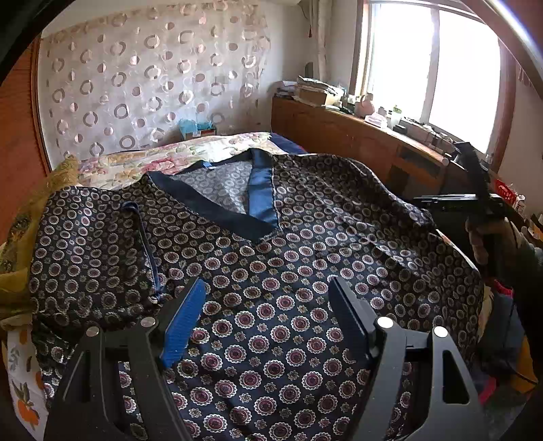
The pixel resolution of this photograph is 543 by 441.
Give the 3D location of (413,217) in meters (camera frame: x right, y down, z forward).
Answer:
(0.233, -0.019, 0.272)

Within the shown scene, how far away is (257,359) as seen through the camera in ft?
0.452

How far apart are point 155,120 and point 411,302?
82.88 inches

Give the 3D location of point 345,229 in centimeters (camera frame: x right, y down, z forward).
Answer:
(10.6, 0.0, 26.8)

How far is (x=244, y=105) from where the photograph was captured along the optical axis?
187.2 cm

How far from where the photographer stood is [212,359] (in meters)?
0.133

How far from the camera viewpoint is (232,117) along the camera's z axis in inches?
74.87

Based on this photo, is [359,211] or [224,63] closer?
[359,211]

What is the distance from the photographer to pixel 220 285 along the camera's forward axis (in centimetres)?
18.8

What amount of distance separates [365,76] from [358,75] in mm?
82

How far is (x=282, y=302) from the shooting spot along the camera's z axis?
18.0cm

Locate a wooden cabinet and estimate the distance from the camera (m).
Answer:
(356, 136), 1.349 m

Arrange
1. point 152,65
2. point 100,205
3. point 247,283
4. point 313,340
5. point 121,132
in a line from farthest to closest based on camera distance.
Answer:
point 121,132, point 152,65, point 100,205, point 247,283, point 313,340

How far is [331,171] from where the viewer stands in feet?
1.264

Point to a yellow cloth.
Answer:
(20, 237)

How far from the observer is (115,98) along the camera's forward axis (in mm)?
1193

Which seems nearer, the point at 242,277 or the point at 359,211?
the point at 242,277

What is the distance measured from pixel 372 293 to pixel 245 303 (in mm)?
129

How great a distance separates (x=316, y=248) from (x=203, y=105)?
2012 mm
